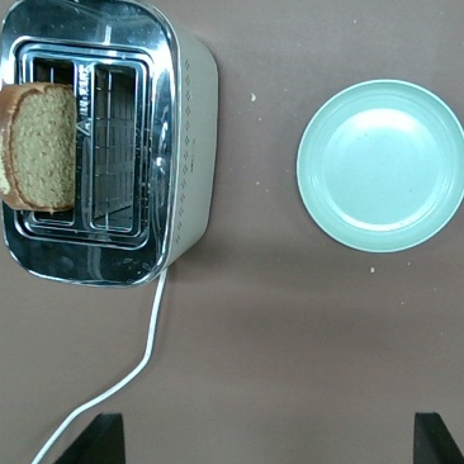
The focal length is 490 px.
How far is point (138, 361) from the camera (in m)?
0.653
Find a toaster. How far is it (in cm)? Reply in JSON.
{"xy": [141, 76], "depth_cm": 40.2}
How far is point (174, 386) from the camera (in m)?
0.659
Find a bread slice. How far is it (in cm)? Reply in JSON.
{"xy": [32, 131], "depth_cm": 38.8}
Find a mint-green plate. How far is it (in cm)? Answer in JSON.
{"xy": [383, 152], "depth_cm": 57.8}
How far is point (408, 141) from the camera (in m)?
0.573
